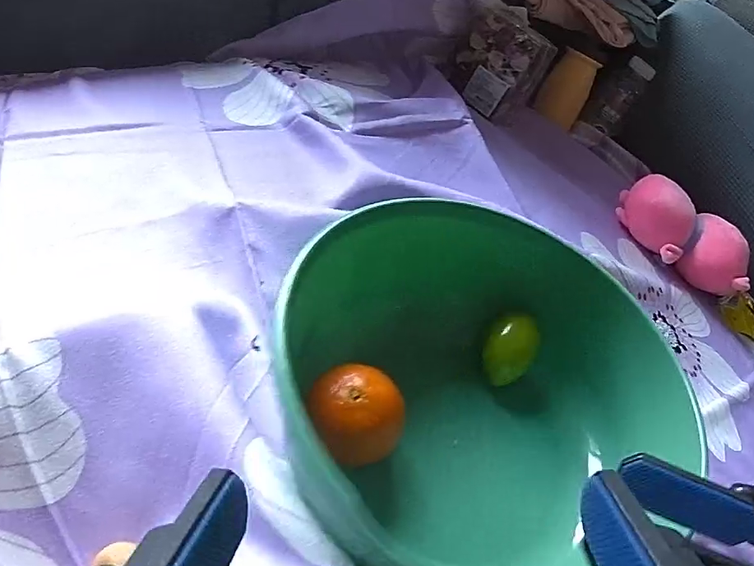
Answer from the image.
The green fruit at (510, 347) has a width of 30 mm.
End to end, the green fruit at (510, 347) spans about 43 mm.
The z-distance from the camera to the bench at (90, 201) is 259 mm.
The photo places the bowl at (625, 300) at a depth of 271 mm.
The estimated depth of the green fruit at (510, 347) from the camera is 272 mm.
